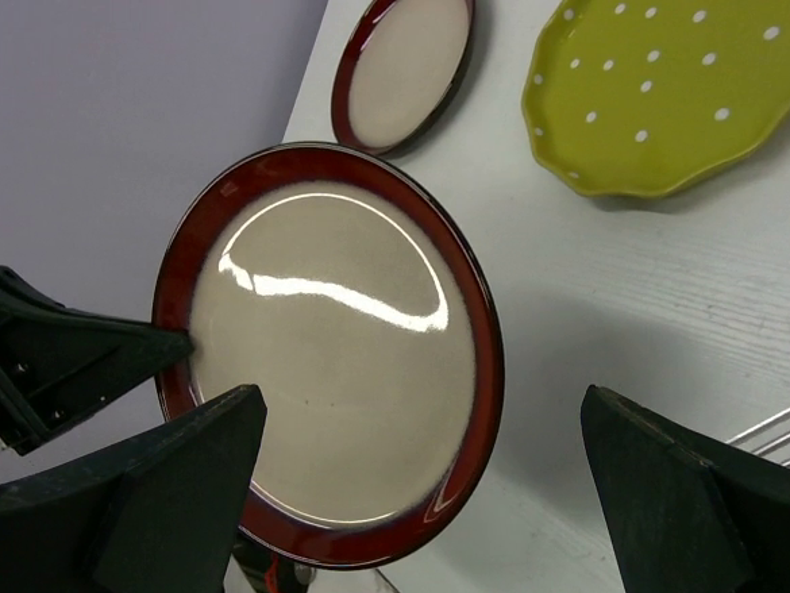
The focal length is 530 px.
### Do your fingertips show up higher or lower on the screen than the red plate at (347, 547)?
higher

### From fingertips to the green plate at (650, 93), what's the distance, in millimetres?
290 mm

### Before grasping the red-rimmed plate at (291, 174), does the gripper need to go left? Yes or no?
yes

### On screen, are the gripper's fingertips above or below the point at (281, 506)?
above

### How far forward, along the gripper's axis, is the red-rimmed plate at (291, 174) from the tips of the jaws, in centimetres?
14 cm

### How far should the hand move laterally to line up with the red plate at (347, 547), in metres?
left 0.03 m

